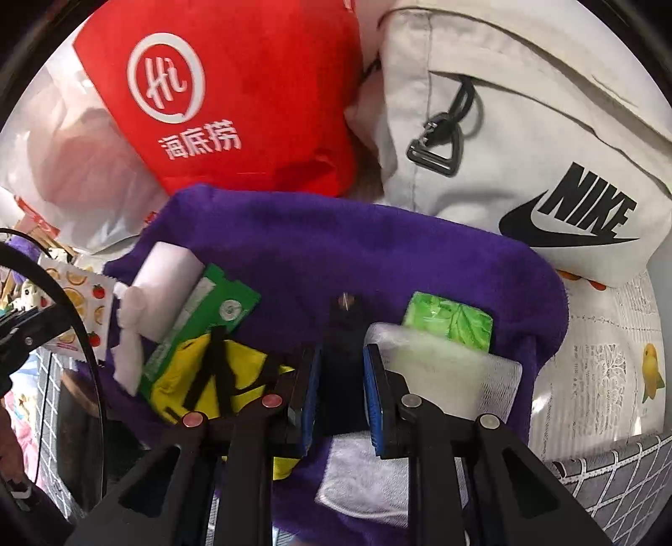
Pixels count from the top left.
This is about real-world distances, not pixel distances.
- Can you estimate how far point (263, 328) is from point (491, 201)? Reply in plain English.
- roughly 7.0 inches
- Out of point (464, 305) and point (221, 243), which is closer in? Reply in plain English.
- Looks like point (464, 305).
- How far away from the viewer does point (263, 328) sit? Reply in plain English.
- Its depth is about 6.9 inches.
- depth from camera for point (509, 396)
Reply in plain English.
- Around 4.0 inches.
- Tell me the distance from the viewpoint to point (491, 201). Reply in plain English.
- 5.5 inches.
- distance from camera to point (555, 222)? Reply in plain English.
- Around 4.9 inches.
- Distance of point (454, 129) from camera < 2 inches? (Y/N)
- N.
